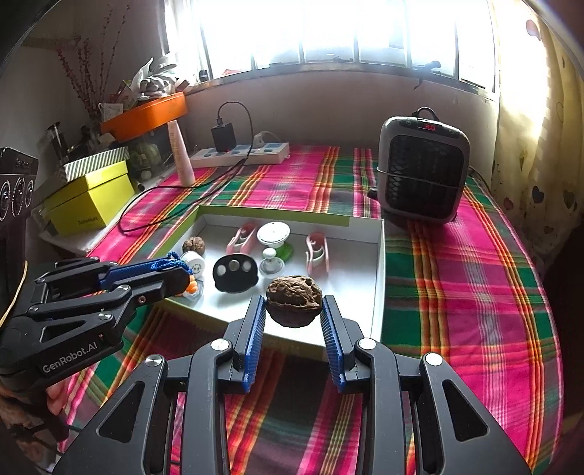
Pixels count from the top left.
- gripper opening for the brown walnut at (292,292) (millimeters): 28
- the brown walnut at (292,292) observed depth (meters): 0.11
